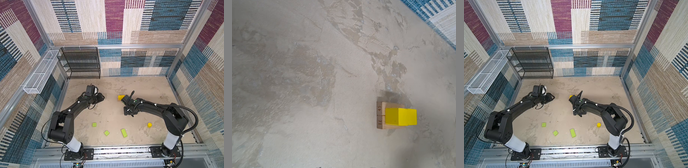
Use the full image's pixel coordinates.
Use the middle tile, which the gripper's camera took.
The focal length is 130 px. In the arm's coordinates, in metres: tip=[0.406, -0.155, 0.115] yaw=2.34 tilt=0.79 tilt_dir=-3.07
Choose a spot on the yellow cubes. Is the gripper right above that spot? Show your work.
Yellow cubes: pixel (400, 116)
Going straight down, the gripper lands at: (305, 137)
Offset right in the picture ≈ 0.155 m
Offset up in the picture ≈ 0.024 m
Picture right, in the arm's axes = (cos(yaw), sin(yaw)) = (cos(2.34), sin(2.34)) = (-0.696, 0.718)
Picture up, in the arm's axes = (-sin(yaw), cos(yaw)) = (-0.718, -0.696)
Move = offset right · picture right + offset up · picture up = 0.155 · (-0.696, 0.718) + 0.024 · (-0.718, -0.696) = (-0.125, 0.095) m
Goal = tip + move = (0.406, -0.155) + (-0.125, 0.095) = (0.281, -0.060) m
Distance to move = √((-0.125)² + 0.095²) = 0.157 m
Lined up (within 0.02 m)? 0.157 ≥ 0.02, so no
